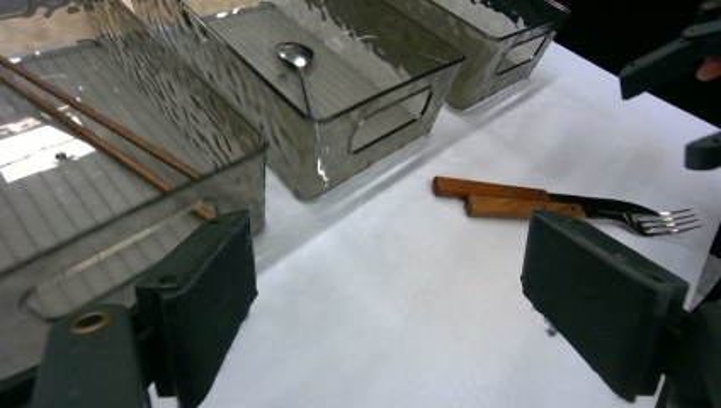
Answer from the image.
<question>Which is closer to where the photo was taken from, the point at 551,136 or the point at 211,332? Answer in a sentence.</question>
<answer>Out of the point at 551,136 and the point at 211,332, closest to the camera is the point at 211,332.</answer>
<question>Which is closer to where the photo was taken from, the point at 618,187 or the point at 570,106? Answer in a sentence.</question>
<answer>Out of the point at 618,187 and the point at 570,106, closest to the camera is the point at 618,187.</answer>
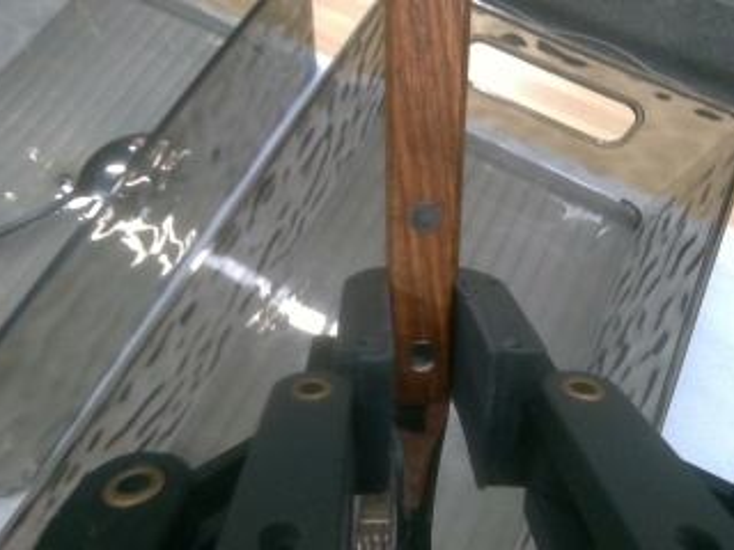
<question>Which is closer to where the photo was taken from, the point at 379,303 or the point at 487,60? Answer in a sentence.</question>
<answer>Out of the point at 379,303 and the point at 487,60, closest to the camera is the point at 379,303.</answer>
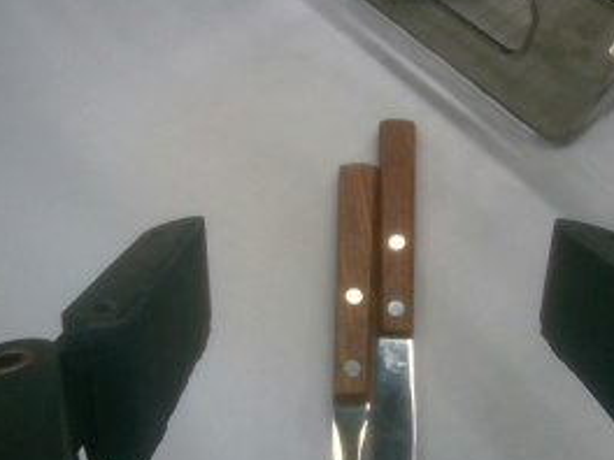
<question>Which is closer to where the photo was taken from, the point at 256,298 or the point at 40,138? Answer in a sentence.</question>
<answer>Out of the point at 256,298 and the point at 40,138, closest to the camera is the point at 256,298.</answer>
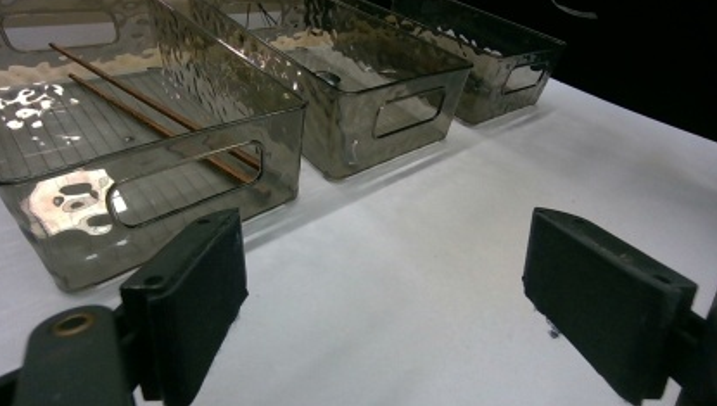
<question>Which is closer to where the photo was taken from, the point at 605,223 or the point at 567,158? Answer in a sentence.</question>
<answer>Out of the point at 605,223 and the point at 567,158, closest to the camera is the point at 605,223.</answer>
